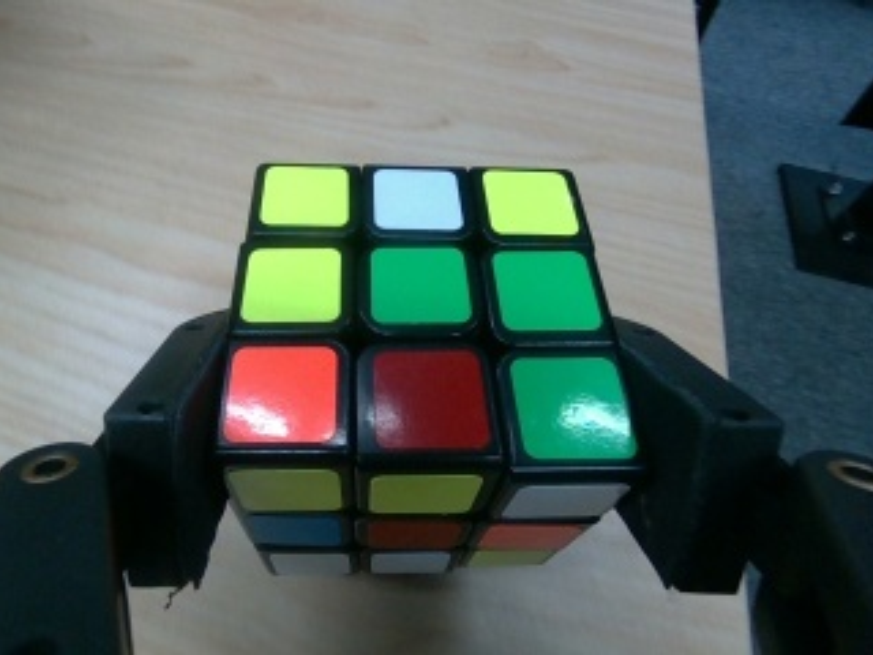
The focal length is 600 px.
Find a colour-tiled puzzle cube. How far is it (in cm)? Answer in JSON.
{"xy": [426, 446], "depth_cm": 6.8}
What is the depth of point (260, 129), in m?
0.238
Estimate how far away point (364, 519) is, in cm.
8.1
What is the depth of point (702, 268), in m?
0.207
